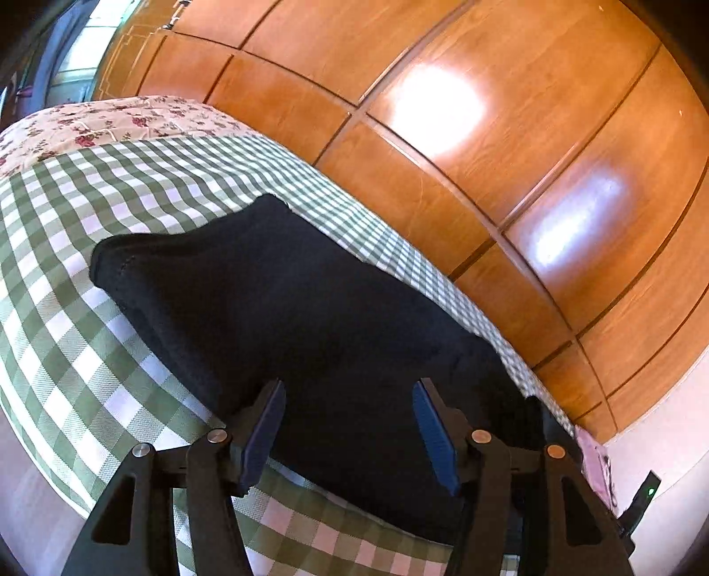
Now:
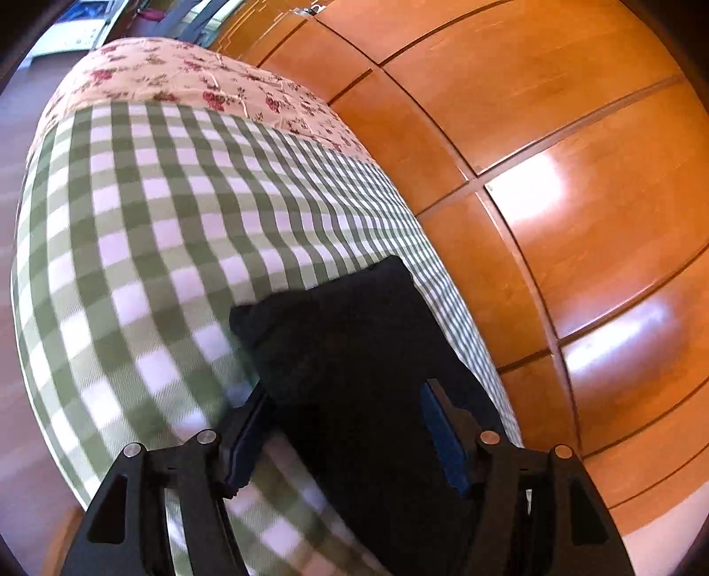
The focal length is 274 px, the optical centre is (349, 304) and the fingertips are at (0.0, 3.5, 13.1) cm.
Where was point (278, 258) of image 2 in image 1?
[145, 227]
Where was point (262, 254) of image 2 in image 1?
[132, 229]
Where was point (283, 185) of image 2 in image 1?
[148, 177]
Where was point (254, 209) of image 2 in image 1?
[121, 201]
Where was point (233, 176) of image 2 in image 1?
[103, 186]
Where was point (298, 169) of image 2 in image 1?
[165, 161]
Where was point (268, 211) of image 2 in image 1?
[134, 199]
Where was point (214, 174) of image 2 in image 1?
[88, 190]
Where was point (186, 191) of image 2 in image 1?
[68, 209]
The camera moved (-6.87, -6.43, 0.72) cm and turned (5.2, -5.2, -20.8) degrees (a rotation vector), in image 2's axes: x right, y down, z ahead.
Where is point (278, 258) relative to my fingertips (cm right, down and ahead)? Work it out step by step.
In image 1: (145, 227)
Lens distortion: too large to triangulate
Depth by eye ~ 18.0 cm
Right of the camera ~ -4.8 cm
Down from the camera ~ -3.2 cm
Offset = (right, down, depth) - fingertips = (-4.8, -3.2, 18.0) - (0.0, 3.5, 13.1) = (-4.8, -6.7, 4.9) cm
Would the fingertips close on that exact spot? no
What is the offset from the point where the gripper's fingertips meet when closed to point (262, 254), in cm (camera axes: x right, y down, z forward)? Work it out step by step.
In image 1: (132, 229)
Lens distortion: too large to triangulate
Depth by eye ~ 17.1 cm
Right of the camera ~ -5.7 cm
Down from the camera ~ -3.3 cm
Offset = (right, down, depth) - fingertips = (-5.7, -3.3, 17.1) - (0.0, 3.5, 13.1) = (-5.7, -6.8, 4.0) cm
Would the fingertips close on that exact spot? no
